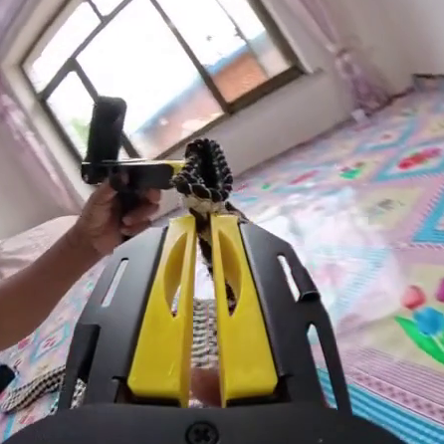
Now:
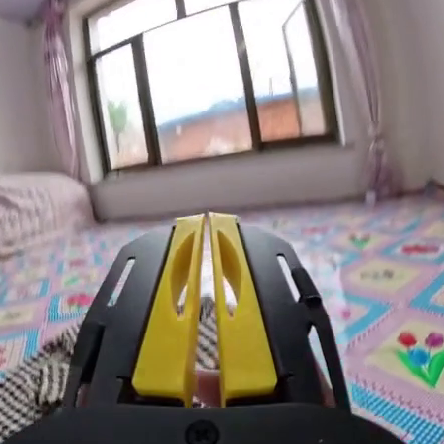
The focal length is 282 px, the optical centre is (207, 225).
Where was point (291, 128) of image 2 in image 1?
[256, 79]
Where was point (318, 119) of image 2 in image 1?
[278, 59]
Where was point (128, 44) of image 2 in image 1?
[70, 69]
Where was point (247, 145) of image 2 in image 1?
[217, 113]
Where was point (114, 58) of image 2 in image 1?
[63, 88]
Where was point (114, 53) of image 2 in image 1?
[61, 83]
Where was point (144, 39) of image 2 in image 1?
[78, 60]
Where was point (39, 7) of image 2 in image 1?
out of view
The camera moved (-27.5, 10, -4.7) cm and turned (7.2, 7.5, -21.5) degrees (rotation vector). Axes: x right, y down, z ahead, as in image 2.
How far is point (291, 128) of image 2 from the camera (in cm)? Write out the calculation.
Match in image 1: (256, 79)
Lens distortion: too large to triangulate
Depth ≈ 214.9 cm
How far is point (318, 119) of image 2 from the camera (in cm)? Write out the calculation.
Match in image 1: (278, 59)
Lens distortion: too large to triangulate
Depth ≈ 206.9 cm
